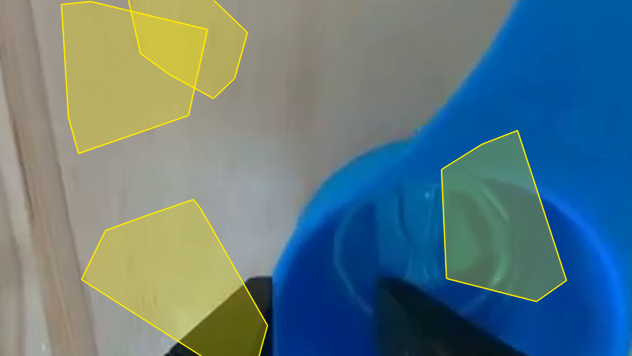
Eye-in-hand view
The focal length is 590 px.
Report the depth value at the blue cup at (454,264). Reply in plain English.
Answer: The range from the camera to the blue cup at (454,264) is 13.8 centimeters.
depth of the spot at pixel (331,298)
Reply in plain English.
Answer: In this image, the depth of the spot at pixel (331,298) is roughly 13.0 centimeters.
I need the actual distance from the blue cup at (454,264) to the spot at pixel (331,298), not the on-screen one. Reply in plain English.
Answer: The segment joining the blue cup at (454,264) and the spot at pixel (331,298) has a length of 3.0 centimeters.
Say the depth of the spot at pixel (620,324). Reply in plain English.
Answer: The picture puts the spot at pixel (620,324) at a depth of 12.5 centimeters.
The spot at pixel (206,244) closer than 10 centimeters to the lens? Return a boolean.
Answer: False
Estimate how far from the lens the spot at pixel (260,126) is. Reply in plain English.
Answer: The camera sees the spot at pixel (260,126) at a depth of 16.2 centimeters.
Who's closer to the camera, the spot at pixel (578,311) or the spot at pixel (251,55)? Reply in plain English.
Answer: Between the spot at pixel (578,311) and the spot at pixel (251,55), the one more in the foreground is the spot at pixel (578,311).
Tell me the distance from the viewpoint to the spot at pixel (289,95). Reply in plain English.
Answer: The distance between the lens and the spot at pixel (289,95) is 15.9 centimeters.
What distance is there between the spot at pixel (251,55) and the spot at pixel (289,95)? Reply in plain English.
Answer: Straight-line distance, the spot at pixel (251,55) to the spot at pixel (289,95): 1.5 centimeters.
